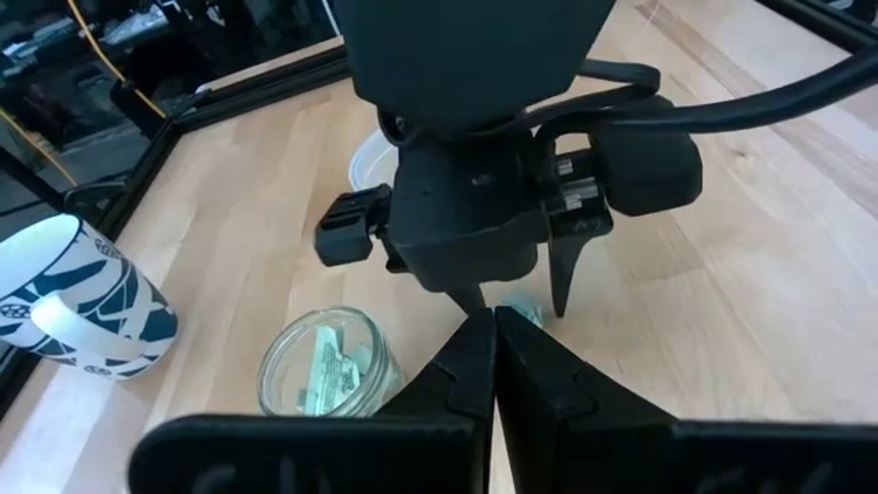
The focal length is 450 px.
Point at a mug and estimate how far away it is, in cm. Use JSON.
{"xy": [87, 314], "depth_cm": 27.8}
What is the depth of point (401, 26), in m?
0.106
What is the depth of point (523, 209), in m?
0.148
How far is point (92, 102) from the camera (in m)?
2.803
